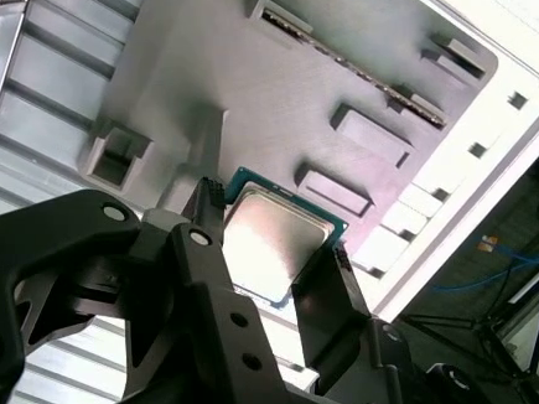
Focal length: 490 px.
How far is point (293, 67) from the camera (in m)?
0.317
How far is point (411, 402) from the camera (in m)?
0.092
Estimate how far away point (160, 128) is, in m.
0.338
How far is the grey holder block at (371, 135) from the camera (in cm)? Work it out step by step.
Actual span ≈ 5.8 cm
Endpoints: (335, 113), (405, 156)
Span in the image = √((405 - 335)² + (156 - 113)²) = 82 px
Distance = focal length · actual span / span in the image = 490 · 5.8 / 82 = 34.7 cm
